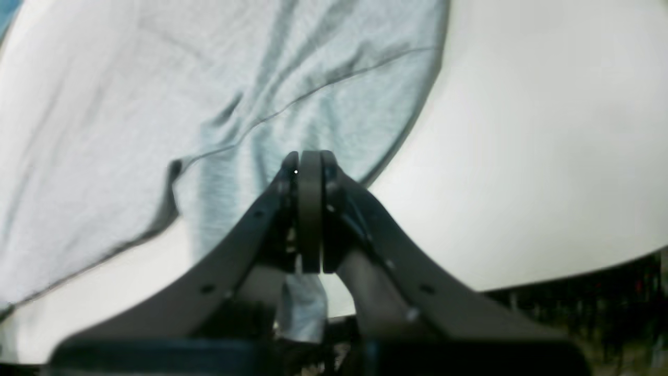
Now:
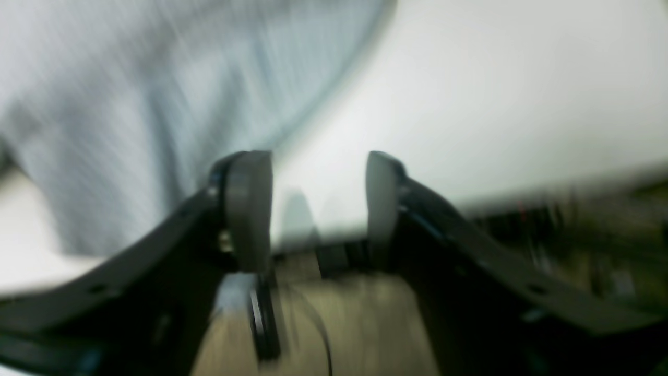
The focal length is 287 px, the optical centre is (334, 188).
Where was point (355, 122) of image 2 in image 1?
[416, 194]
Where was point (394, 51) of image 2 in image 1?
[446, 129]
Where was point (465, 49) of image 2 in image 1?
[516, 118]
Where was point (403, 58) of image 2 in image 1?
[456, 133]
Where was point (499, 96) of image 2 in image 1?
[562, 156]
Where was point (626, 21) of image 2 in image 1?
out of view
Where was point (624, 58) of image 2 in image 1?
out of view
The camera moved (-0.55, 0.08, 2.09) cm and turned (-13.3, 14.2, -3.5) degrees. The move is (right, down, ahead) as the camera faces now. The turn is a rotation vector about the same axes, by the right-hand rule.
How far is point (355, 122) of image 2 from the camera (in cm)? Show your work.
Same point in image 1: (416, 194)
Lens distortion: small
Without the rotation = (416, 194) rotated by (13.3, -14.2, 3.5) degrees = (345, 130)
Shift in x = 345 − 355 = -10 px
Pixels from centre = 345 − 334 = 11 px
Depth = (focal length × move right − pixels from centre × move ahead) / shift = (287 × (-0.55) − 11 × 2.09) / (-10) = (-157.85 − 22.99) / (-10) = -180.84 / (-10) = 18.1 cm
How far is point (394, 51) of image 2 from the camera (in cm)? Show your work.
Same point in image 1: (446, 129)
Lens distortion: small
Without the rotation = (446, 129) rotated by (13.3, -14.2, 3.5) degrees = (380, 66)
Shift in y = 66 − 51 = 15 px
Pixels from centre = 66 − 188 = -122 px
Depth = (focal length × move down − pixels from centre × move ahead) / shift = (287 × 0.08 − (-122) × 2.09) / 15 = (22.96 − (-254.98)) / 15 = 277.94 / 15 = 18.5 cm
